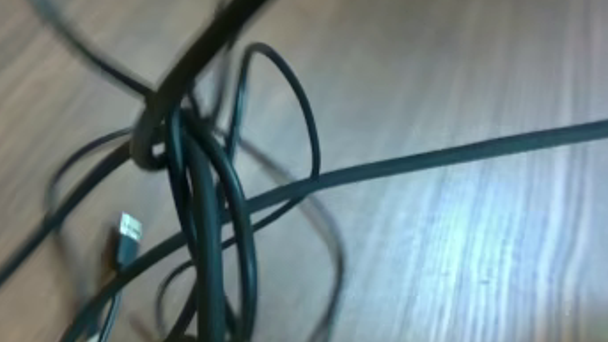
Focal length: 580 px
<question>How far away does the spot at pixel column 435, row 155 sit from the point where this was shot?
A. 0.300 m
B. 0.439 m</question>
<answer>B. 0.439 m</answer>
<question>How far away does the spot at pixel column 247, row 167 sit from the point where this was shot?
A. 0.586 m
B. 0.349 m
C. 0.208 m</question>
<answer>B. 0.349 m</answer>
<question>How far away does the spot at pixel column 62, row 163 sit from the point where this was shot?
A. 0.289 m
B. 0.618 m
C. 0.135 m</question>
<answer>A. 0.289 m</answer>
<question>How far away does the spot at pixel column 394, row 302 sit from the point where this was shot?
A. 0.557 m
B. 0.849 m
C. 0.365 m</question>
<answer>C. 0.365 m</answer>
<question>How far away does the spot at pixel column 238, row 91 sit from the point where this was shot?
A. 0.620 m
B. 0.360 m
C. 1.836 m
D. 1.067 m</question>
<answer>B. 0.360 m</answer>
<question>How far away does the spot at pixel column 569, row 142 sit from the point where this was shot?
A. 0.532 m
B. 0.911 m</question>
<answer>A. 0.532 m</answer>
